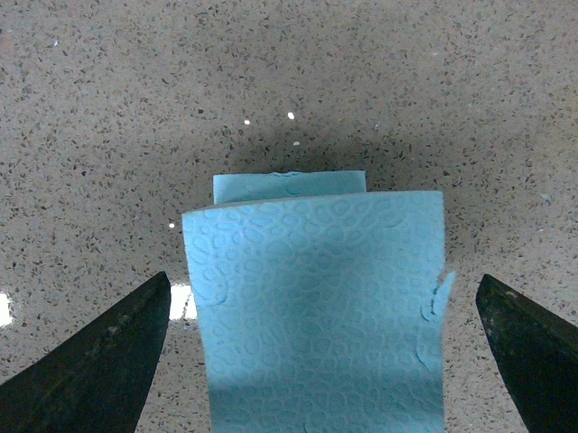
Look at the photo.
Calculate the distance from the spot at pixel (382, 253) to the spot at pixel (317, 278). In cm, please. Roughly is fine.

2 centimetres

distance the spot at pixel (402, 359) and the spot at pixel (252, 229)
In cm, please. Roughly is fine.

5 centimetres

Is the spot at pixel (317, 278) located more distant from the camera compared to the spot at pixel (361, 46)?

no

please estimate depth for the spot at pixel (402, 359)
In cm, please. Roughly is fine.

9 centimetres

